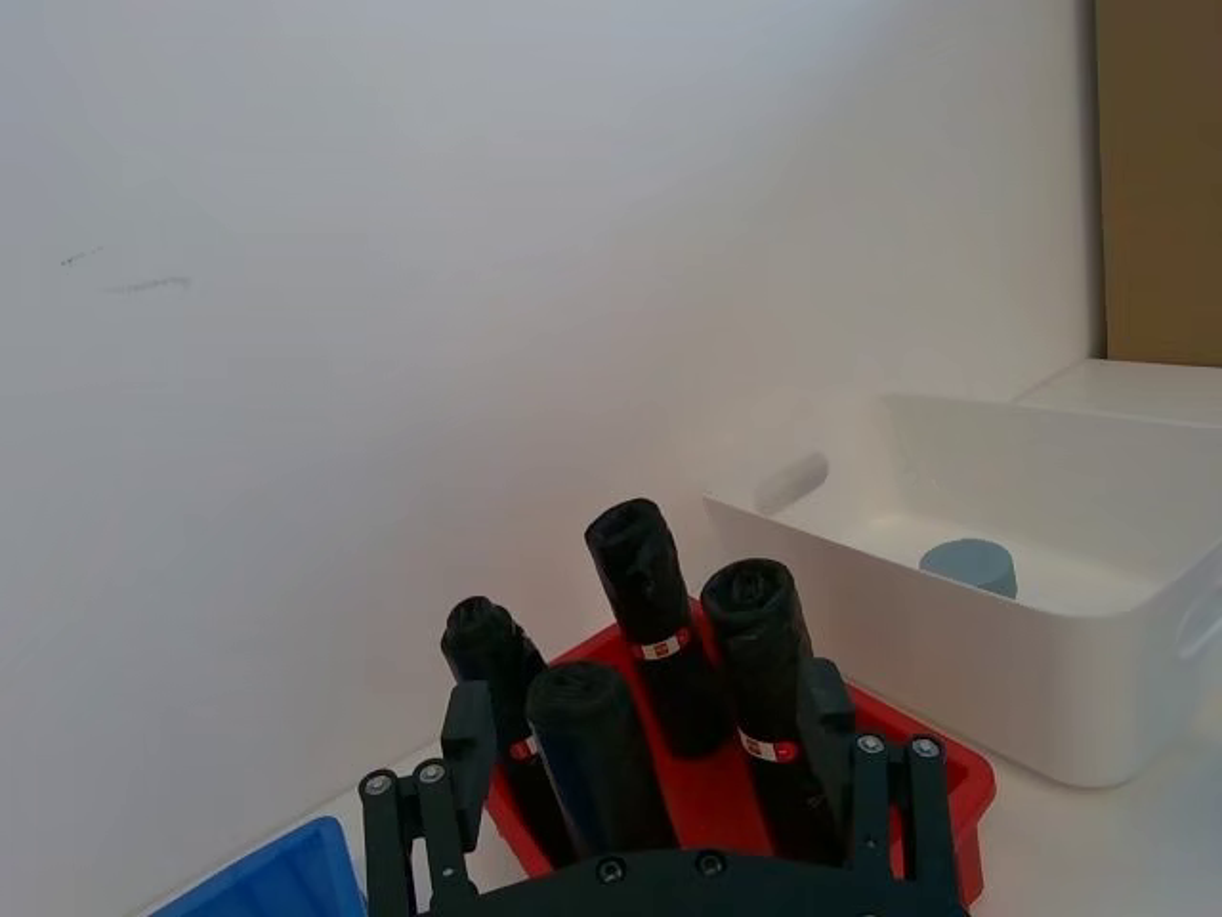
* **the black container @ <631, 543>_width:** 1.4 in
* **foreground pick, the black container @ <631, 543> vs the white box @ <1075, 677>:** the white box
